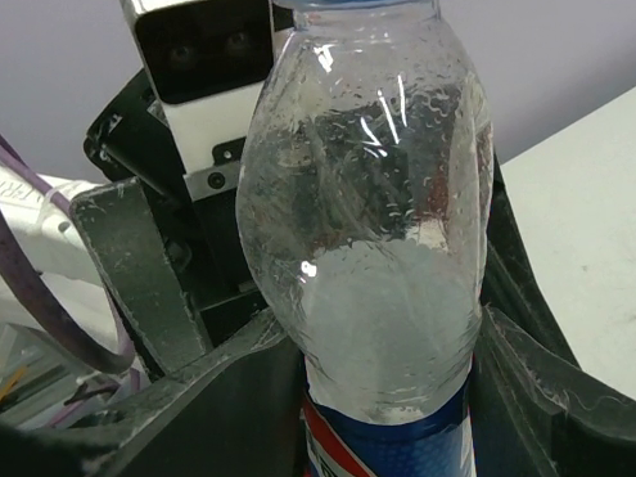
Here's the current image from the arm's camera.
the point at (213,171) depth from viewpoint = 8.3 inches
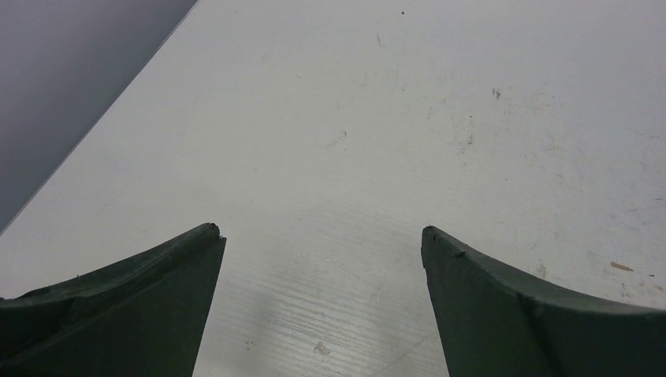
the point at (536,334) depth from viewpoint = 2.5 inches
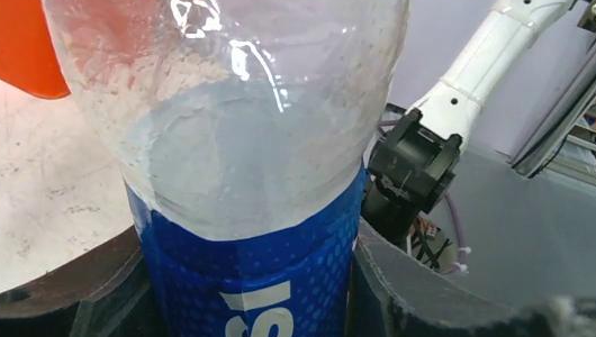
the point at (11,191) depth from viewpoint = 18.1 inches
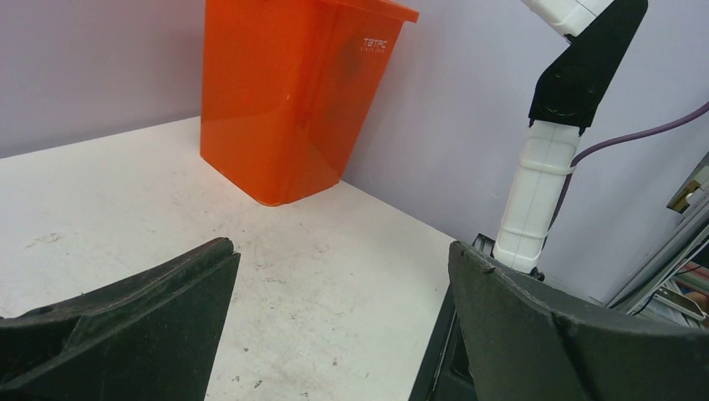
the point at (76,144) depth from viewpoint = 25.3 inches
